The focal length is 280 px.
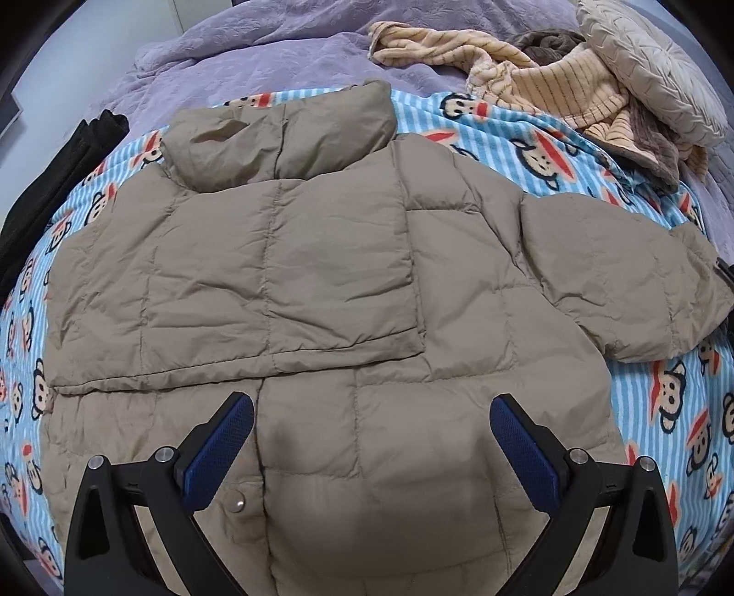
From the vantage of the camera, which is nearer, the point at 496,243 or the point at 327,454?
the point at 327,454

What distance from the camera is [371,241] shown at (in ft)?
0.58

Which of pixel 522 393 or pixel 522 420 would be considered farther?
pixel 522 393

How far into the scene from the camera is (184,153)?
18.3 centimetres

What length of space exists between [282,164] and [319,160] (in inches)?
1.19

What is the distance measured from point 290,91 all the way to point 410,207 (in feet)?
0.81

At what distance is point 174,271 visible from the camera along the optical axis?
16.3 cm

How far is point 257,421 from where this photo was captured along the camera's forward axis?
14.1cm

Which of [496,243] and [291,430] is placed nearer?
[291,430]

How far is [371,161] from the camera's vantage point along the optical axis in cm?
20.5

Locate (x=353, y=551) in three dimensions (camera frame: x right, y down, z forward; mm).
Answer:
(-8, 124, 109)

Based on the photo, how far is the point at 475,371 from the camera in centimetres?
15.4

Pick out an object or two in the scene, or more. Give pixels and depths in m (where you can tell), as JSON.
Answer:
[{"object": "jacket", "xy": [321, 275], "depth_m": 0.171}, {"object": "monkey blanket", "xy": [665, 412]}]

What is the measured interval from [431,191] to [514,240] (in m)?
0.07

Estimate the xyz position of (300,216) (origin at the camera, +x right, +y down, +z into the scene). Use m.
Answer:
(-0.048, -0.067, 0.183)

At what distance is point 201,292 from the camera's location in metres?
0.16

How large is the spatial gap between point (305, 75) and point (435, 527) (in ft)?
1.79

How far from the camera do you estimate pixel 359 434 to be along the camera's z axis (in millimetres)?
142
